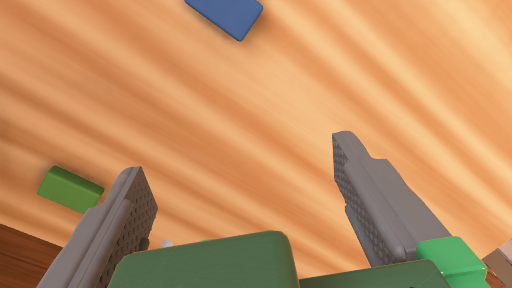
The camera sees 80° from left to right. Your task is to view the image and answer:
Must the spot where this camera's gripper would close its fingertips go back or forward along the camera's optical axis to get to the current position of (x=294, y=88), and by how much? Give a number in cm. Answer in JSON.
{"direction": "forward", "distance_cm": 11.7}

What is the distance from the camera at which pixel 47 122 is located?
0.905ft

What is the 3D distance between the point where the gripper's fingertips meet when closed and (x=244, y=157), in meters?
0.148

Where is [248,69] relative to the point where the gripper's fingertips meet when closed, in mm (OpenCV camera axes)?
(1, -79, 106)

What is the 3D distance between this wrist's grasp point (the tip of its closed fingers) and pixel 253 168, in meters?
0.155

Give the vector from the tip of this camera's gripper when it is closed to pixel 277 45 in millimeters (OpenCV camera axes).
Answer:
(26, -97, 98)

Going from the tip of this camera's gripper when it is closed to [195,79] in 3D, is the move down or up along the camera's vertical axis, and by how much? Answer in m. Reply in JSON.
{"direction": "up", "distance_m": 0.070}

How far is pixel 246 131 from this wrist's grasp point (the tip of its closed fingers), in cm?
13.7

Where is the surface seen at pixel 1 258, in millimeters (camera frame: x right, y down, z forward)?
(-1113, 501, 1338)

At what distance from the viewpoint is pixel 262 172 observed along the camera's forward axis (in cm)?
31.5

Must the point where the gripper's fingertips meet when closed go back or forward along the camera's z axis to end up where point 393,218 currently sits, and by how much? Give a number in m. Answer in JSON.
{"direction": "back", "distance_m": 0.063}

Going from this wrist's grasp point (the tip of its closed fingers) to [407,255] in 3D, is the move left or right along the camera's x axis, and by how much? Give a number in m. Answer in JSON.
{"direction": "right", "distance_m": 0.050}

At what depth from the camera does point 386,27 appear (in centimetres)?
25.4

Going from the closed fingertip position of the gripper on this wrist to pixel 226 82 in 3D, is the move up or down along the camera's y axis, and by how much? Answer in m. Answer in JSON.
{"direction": "up", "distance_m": 0.068}

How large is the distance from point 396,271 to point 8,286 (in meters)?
1.907

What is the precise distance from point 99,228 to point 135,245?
0.023 m

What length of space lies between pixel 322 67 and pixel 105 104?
0.637 feet

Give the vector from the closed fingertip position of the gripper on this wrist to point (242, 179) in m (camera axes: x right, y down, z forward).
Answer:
(-0.006, 0.022, 0.160)

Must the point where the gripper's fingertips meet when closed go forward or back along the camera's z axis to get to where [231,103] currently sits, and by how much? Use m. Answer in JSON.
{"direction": "forward", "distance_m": 0.120}

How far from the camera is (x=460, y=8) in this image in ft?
0.821
